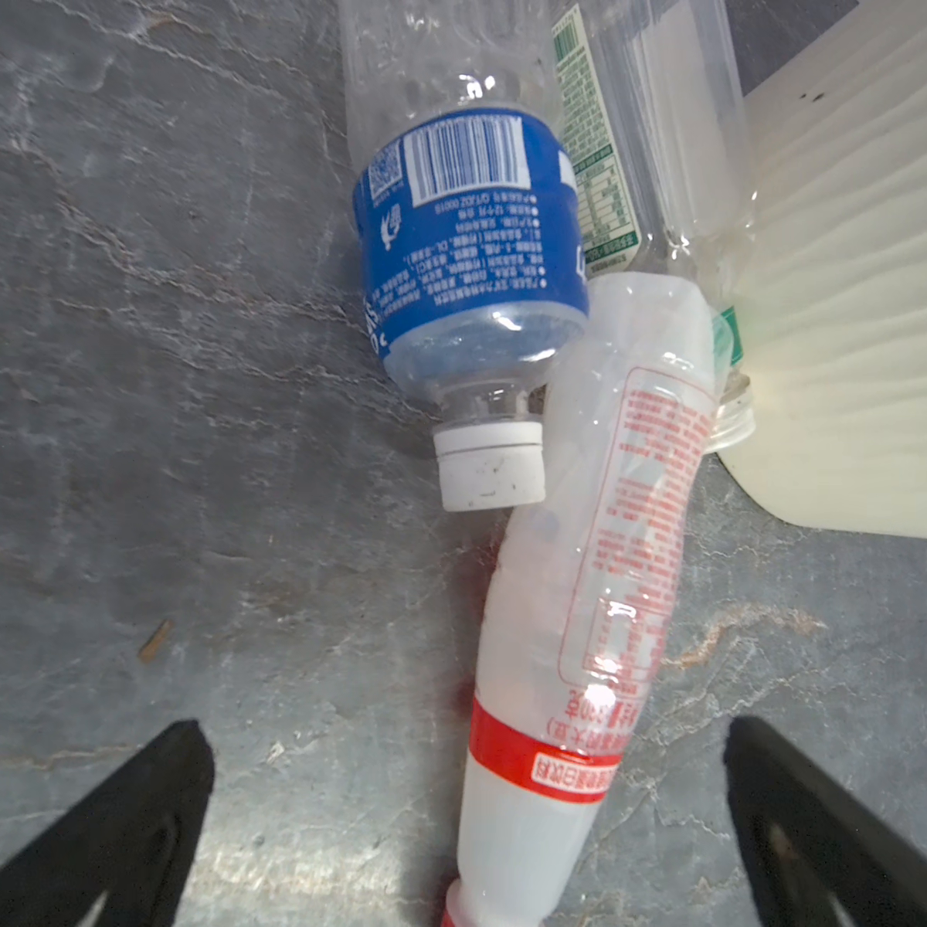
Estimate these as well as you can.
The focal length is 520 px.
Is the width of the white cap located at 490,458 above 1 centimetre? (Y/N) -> Y
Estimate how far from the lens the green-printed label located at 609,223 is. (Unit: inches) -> 7.2
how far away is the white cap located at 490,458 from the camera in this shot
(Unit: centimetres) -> 13.8
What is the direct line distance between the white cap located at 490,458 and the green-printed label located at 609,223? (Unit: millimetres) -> 100
